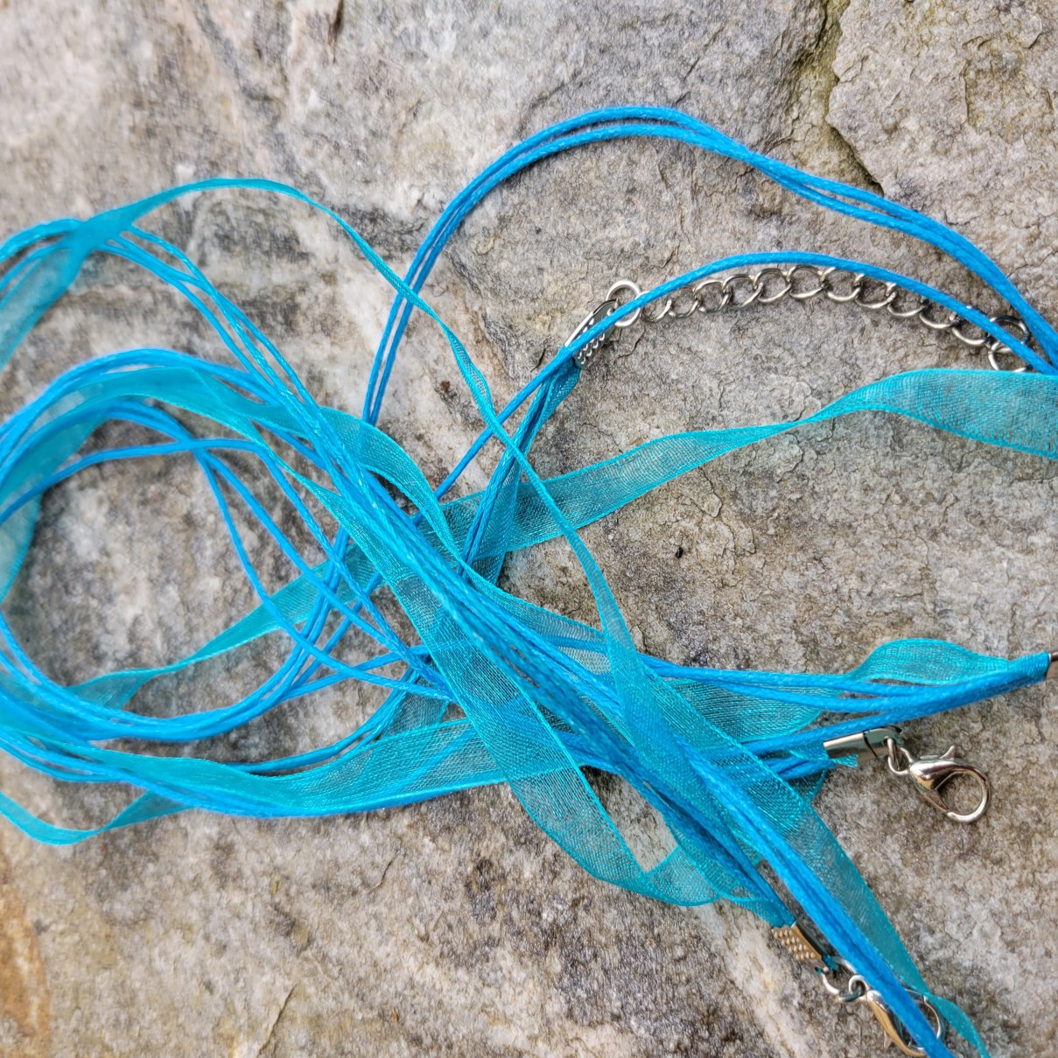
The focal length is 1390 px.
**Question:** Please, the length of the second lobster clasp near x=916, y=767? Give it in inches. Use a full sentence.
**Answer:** In real life, the second lobster clasp near x=916, y=767 is about 0.8 in long.

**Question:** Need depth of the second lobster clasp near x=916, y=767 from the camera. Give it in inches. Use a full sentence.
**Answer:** The depth at the second lobster clasp near x=916, y=767 is 6.7 in.

